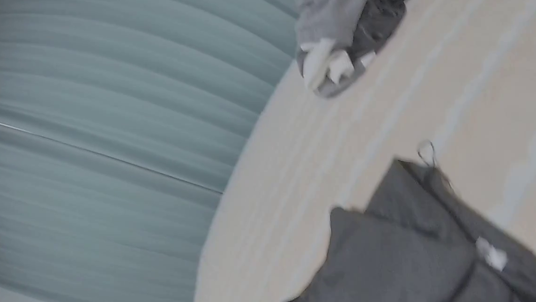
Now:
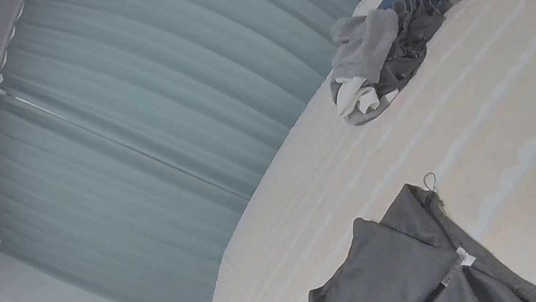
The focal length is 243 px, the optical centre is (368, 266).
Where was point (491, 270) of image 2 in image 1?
[532, 273]
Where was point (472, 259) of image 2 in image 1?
[500, 256]
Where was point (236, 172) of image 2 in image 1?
[211, 167]
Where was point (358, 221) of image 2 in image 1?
[336, 210]
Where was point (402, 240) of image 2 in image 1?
[396, 233]
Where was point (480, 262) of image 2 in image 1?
[514, 262]
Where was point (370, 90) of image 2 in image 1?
[342, 54]
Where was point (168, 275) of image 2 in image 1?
[150, 281]
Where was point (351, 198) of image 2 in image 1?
[327, 182]
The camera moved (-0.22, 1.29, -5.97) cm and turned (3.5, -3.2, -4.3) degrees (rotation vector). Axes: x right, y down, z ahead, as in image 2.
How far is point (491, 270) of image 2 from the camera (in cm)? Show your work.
Match in image 1: (532, 273)
Lens distortion: too large to triangulate
Depth ≈ 15.9 cm
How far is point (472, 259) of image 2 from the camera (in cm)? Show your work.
Match in image 1: (500, 256)
Lens distortion: too large to triangulate
Depth ≈ 17.4 cm
